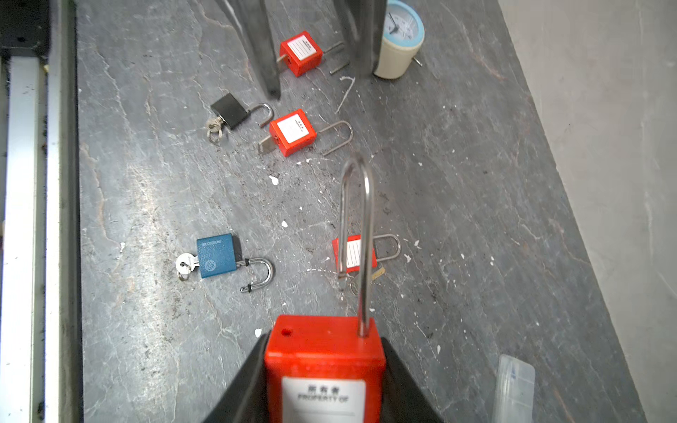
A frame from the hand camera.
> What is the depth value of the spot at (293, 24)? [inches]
around 13.7 inches
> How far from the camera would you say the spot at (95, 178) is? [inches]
around 9.6 inches
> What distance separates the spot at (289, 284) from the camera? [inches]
around 10.7 inches
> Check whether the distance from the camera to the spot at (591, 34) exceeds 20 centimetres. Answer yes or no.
yes
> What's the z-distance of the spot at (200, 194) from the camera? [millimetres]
around 266 millimetres
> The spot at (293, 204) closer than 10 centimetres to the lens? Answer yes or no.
no
